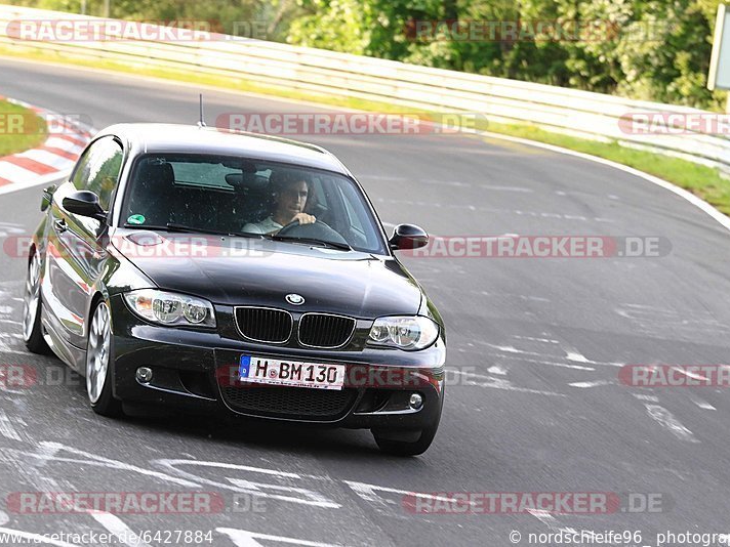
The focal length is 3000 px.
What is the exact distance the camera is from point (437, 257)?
30442mm

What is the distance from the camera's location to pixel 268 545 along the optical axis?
38.5ft

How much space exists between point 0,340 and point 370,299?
14.3 ft

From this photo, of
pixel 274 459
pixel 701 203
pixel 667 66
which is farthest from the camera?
pixel 667 66

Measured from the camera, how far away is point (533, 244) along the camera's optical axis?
3304cm

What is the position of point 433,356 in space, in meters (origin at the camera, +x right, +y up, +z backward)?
(0.35, -0.43, -15.59)

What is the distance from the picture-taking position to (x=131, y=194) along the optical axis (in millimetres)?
17118

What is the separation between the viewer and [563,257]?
32.2 metres

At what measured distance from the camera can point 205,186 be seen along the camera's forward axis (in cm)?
1742

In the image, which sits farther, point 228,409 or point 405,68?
point 405,68

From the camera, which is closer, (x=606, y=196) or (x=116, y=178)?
(x=116, y=178)

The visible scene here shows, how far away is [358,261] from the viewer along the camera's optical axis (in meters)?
16.7

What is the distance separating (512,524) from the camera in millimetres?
13402

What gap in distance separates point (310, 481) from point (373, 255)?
3614mm

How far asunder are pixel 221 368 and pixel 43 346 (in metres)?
4.20

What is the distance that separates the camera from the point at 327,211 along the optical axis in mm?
17796

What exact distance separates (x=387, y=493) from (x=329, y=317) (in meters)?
1.35

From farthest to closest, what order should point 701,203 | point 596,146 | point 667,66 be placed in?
point 667,66, point 596,146, point 701,203

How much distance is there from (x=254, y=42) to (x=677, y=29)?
1331 cm

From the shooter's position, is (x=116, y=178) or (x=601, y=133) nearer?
(x=116, y=178)

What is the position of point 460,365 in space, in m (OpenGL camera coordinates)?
(0.66, -0.64, -20.79)

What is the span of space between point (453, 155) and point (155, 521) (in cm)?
3778

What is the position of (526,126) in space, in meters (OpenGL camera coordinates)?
(3.30, 3.01, -61.30)
